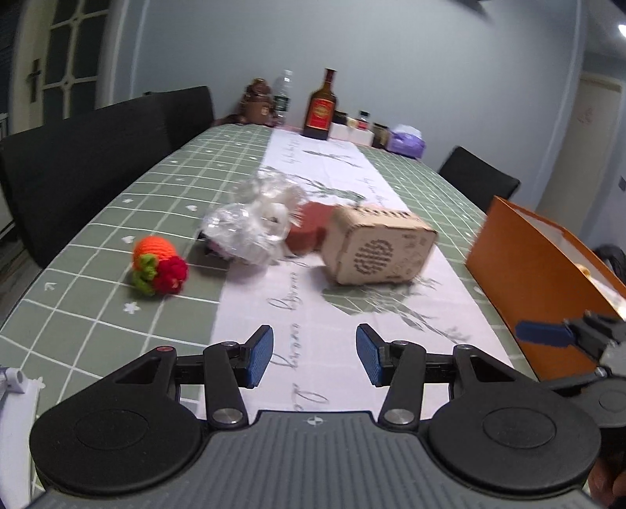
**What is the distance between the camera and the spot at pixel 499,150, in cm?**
114.2cm

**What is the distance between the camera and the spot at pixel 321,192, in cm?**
50.3cm

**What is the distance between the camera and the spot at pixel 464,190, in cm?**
85.3cm

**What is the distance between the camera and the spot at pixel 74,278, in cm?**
20.5cm

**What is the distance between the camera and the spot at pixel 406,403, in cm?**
6.3cm

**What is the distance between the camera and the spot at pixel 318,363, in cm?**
20.9cm

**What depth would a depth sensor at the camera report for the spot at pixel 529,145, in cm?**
111.6cm

